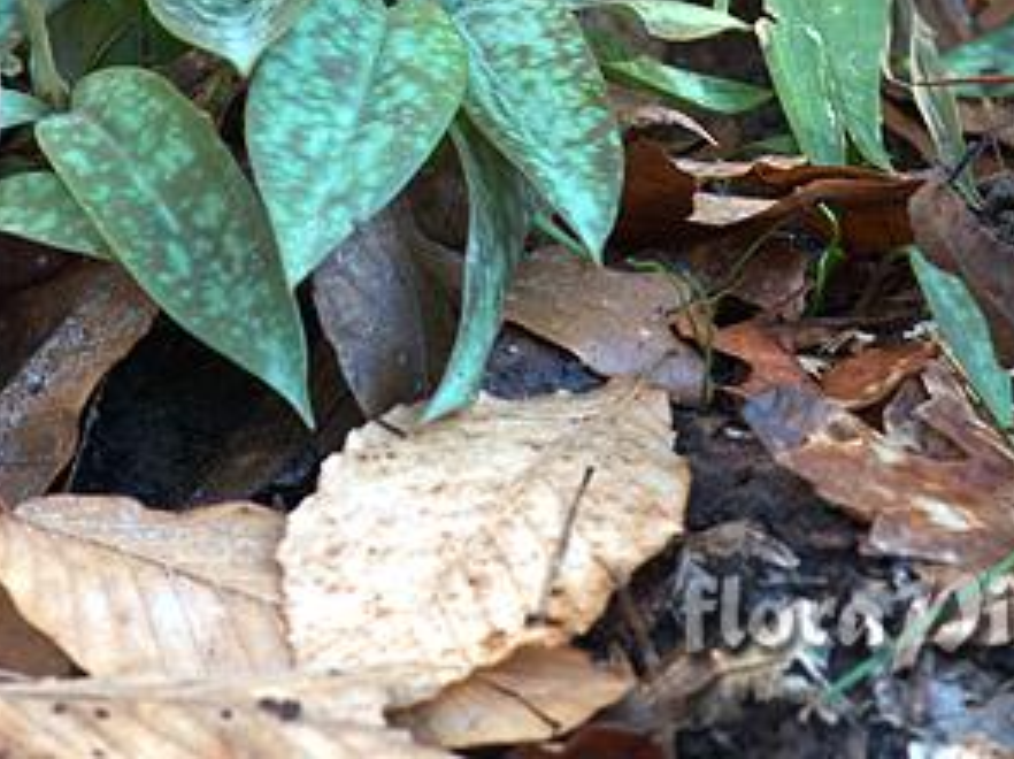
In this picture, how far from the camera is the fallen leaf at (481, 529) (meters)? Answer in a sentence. I'd estimate 0.720 m.
